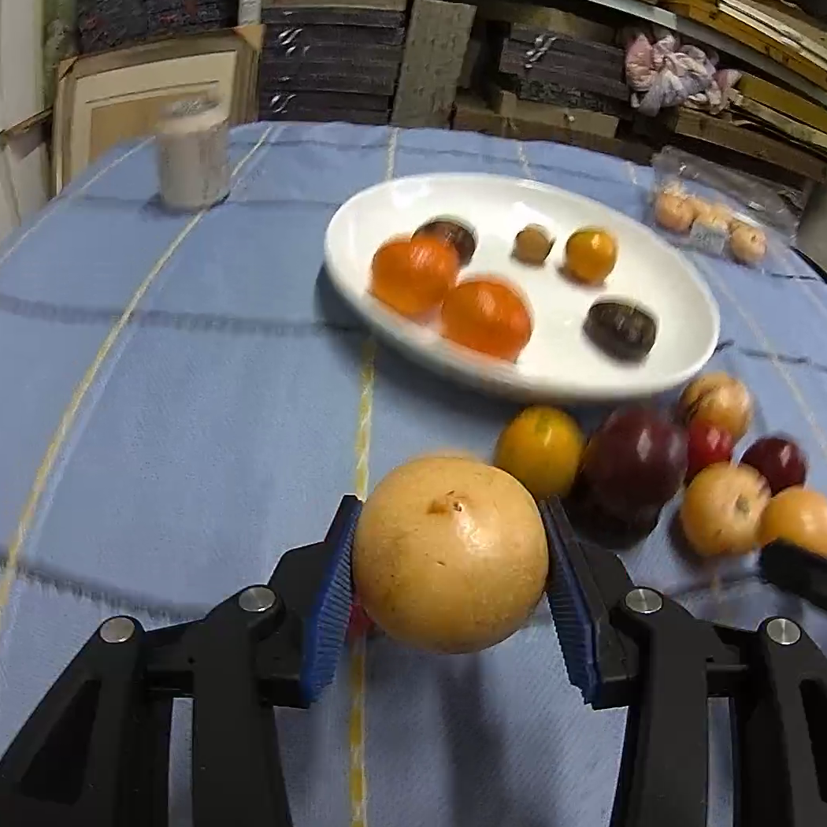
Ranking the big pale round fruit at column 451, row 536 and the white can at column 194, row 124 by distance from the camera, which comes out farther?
the white can

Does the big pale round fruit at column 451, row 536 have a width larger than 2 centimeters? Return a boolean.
true

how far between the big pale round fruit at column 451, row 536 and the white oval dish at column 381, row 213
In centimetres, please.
28.3 centimeters

